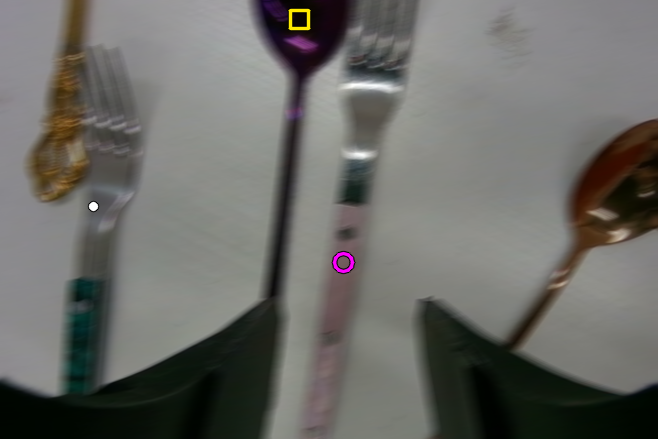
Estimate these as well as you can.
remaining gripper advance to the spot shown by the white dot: 58 millimeters
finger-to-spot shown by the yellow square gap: 109 millimeters
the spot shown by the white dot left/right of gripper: left
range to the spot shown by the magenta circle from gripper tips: 38 millimeters
